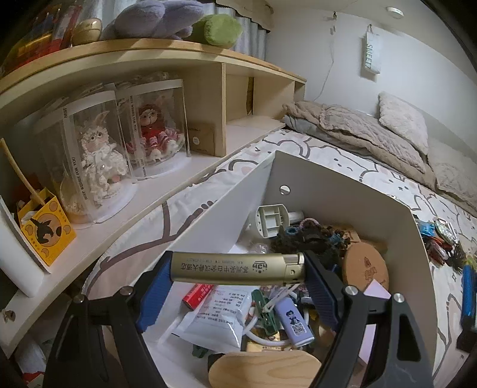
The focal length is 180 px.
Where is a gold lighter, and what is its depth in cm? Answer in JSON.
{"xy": [237, 267], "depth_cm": 10.2}
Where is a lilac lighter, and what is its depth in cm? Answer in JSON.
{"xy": [294, 322], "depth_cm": 14.9}
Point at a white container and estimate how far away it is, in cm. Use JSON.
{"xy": [334, 185], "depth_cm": 26.1}
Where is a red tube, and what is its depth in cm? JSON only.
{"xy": [198, 294], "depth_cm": 17.7}
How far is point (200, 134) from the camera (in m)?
0.448
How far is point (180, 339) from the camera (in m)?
0.146
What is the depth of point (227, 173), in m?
0.417
